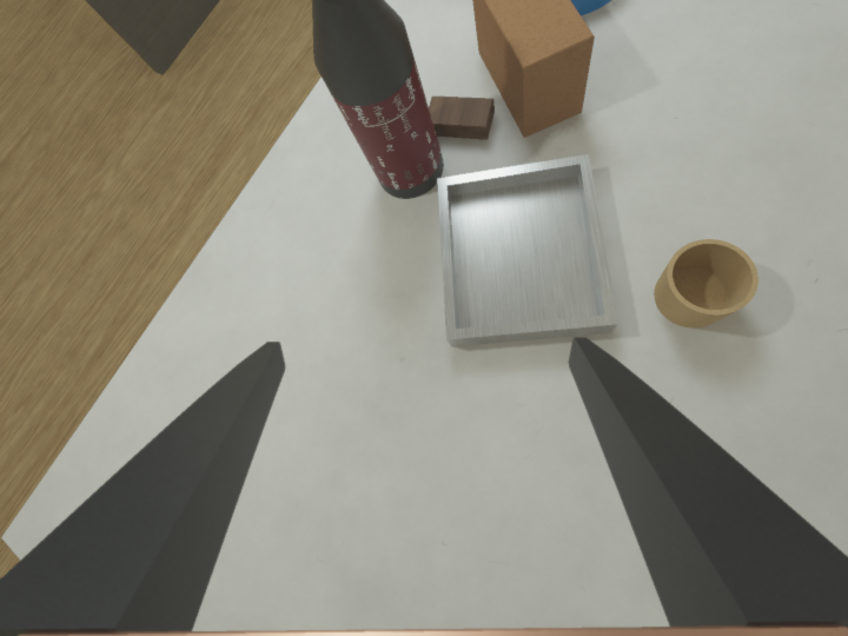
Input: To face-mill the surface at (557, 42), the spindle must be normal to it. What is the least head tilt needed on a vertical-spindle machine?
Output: Approx. 0°.
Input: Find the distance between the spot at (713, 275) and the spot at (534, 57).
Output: Approx. 19.1 cm.
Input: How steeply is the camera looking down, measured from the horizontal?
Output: Approx. 69°.
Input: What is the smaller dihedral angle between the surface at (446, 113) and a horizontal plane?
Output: Approx. 0°.
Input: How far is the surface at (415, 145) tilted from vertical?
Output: Approx. 0°.
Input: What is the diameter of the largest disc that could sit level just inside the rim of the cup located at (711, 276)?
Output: Approx. 4.3 cm.
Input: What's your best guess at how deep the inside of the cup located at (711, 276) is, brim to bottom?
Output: Approx. 3.4 cm.
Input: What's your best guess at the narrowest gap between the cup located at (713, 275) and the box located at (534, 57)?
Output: Approx. 14.7 cm.
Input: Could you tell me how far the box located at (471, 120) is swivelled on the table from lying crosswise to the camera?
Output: Approx. 14°.
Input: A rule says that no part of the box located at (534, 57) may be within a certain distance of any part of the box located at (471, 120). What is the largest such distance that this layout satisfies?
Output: Approx. 1.1 cm.
